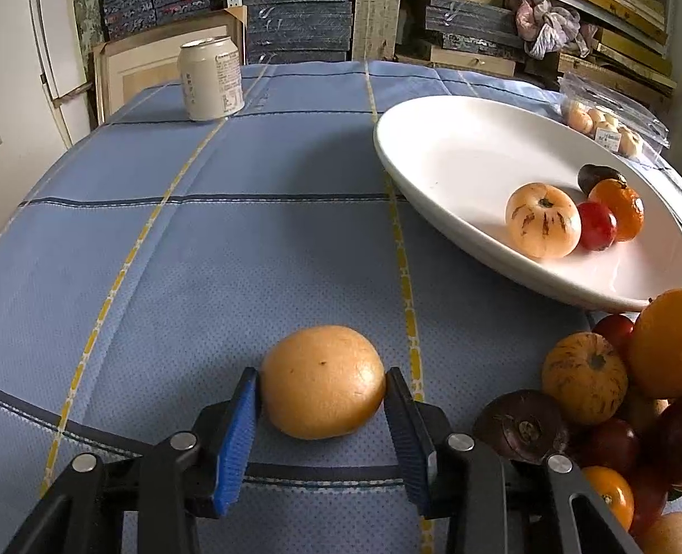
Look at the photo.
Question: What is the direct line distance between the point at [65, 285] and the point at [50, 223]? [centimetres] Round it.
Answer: 8 centimetres

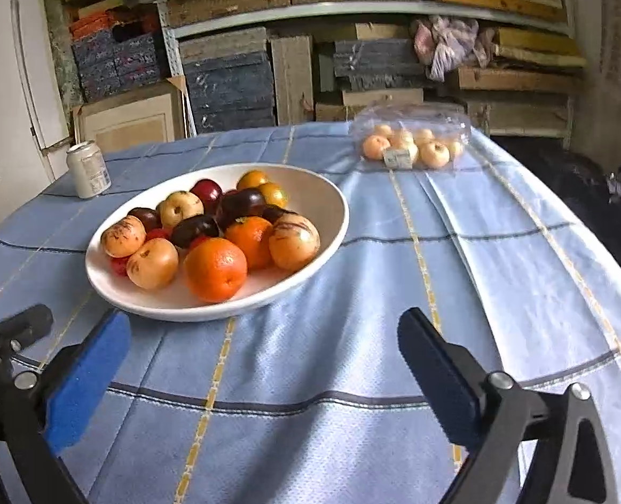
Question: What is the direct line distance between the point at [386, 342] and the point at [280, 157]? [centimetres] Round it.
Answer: 38 centimetres

